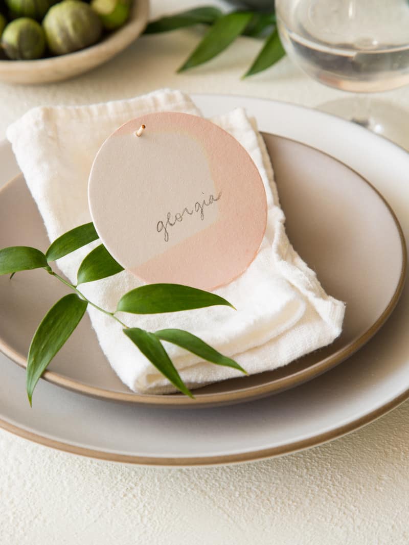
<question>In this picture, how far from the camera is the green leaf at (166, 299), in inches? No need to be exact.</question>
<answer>18 inches</answer>
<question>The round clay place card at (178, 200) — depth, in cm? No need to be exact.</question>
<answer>51 centimetres</answer>
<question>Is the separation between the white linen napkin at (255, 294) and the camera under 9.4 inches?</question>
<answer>no</answer>
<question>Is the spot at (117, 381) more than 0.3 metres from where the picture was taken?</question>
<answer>yes</answer>
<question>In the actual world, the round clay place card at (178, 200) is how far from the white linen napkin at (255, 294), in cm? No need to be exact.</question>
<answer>6 centimetres</answer>
